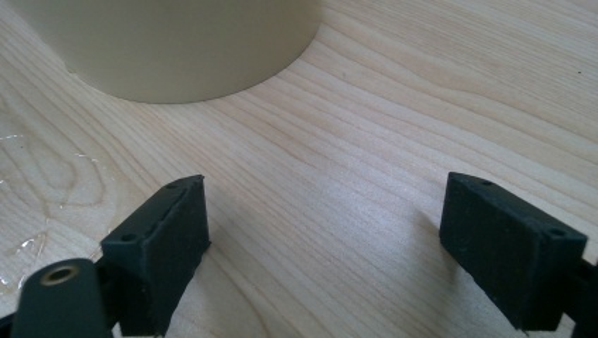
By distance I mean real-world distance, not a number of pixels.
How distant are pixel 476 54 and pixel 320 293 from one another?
13.0 cm

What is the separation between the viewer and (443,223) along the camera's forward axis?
9.7 cm

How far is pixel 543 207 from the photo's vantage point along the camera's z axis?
0.351 ft

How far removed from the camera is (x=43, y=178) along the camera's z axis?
0.113 meters

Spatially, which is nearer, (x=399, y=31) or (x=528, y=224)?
(x=528, y=224)

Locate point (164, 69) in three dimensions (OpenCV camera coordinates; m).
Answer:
(-0.049, -0.036, 0.112)

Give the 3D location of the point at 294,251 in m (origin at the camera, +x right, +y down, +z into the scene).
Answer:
(-0.001, 0.027, 0.100)

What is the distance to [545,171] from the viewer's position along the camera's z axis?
0.374 ft

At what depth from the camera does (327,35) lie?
0.493ft

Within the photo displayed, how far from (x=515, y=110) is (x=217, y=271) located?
0.133m

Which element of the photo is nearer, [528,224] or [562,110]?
[528,224]

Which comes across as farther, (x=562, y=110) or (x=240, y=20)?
(x=562, y=110)

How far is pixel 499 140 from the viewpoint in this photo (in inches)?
4.75

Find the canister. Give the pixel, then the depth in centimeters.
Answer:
[177,42], 10.2 centimeters

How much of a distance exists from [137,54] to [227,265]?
0.255 ft

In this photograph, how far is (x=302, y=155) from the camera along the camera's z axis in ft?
0.386

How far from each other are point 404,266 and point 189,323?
68mm

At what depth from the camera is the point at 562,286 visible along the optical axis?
0.059 m
